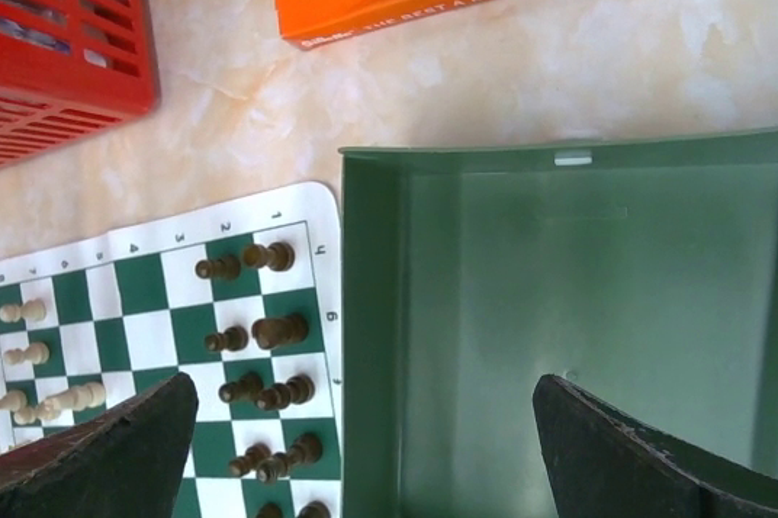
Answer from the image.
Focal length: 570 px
> How much further along its pointing direction must the tool tip go to reach the level of the red basket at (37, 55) in cm? Roughly is fine. Just the number.
19
> Do you know how far the fingertips are from the board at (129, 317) in cm? Roughly is fine. Just the number.
28
> For alignment with the red basket, would you move the gripper left or right?
left
> Does the green tray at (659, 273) appear on the left or right relative to the tool tip?
right
> What's the camera's distance to the green tray in cm? Roughly is fine. Just the number.
25
